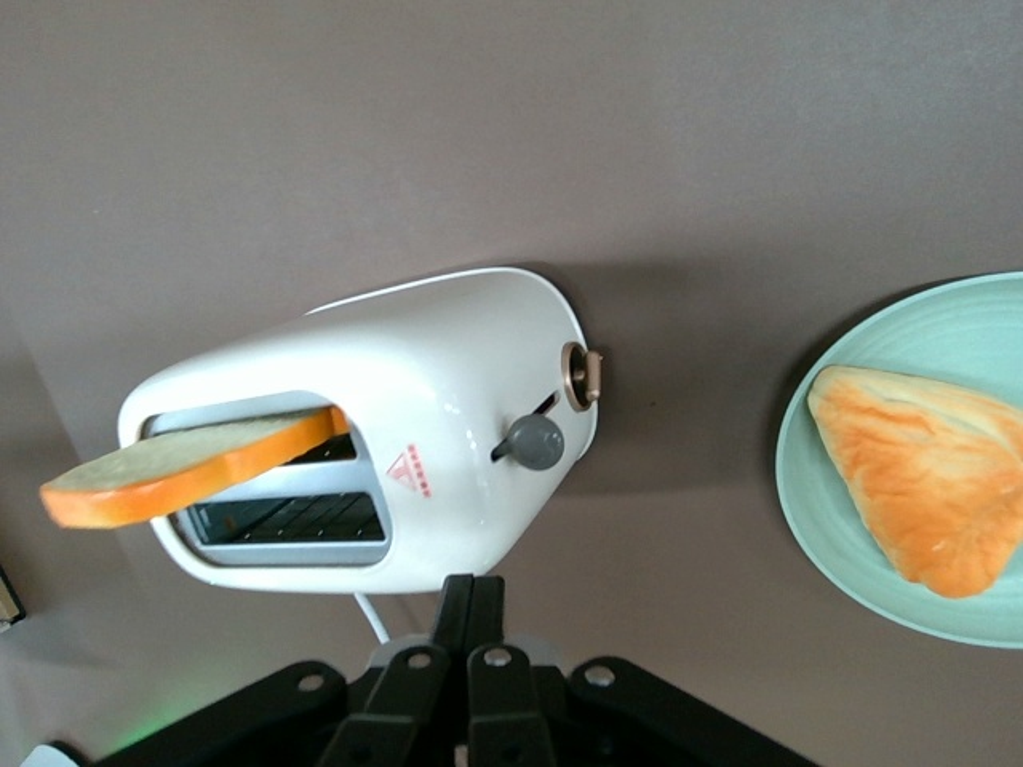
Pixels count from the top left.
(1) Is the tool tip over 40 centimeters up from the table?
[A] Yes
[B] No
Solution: B
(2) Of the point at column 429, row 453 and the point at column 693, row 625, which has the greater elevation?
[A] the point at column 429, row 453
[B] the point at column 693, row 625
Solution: A
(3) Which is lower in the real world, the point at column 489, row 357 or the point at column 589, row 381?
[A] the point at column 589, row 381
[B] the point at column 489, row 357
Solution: A
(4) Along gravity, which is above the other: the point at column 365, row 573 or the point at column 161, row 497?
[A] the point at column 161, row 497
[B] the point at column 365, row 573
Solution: A
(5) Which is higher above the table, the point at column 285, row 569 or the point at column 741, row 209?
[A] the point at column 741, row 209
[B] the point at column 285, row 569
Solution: B
